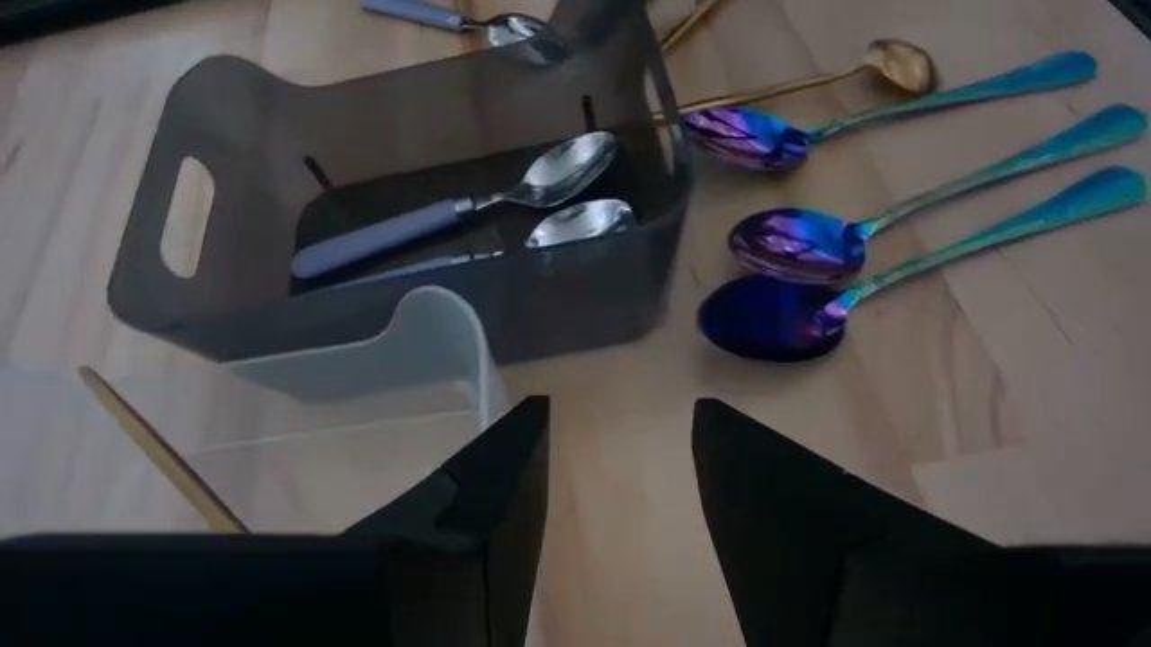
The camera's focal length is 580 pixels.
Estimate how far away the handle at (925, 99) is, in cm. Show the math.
Physical size ≈ 12.6 cm
Edges: (832, 120), (1094, 62)
Size in the image = sqrt((1094 - 832)^2 + (120 - 62)^2) = 268 px
Distance from the camera = focal length * physical size / size in the image = 580 * 12.6 / 268 = 27.3 cm
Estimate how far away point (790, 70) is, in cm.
30.4
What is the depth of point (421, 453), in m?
0.231
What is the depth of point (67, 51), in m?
0.417
